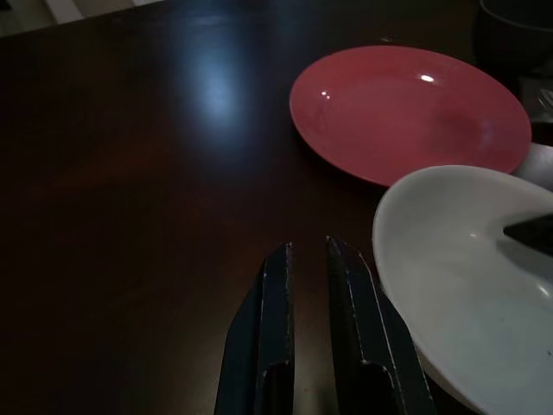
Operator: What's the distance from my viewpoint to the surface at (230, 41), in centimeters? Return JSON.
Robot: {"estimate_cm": 43.8}
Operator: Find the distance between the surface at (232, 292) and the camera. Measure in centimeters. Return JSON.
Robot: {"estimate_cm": 21.5}
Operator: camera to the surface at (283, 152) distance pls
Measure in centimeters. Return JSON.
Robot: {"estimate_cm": 29.7}
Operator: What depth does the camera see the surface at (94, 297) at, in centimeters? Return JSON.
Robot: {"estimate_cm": 21.6}
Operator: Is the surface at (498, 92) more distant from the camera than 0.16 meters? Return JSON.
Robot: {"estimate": true}
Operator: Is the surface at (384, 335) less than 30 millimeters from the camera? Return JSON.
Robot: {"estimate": false}
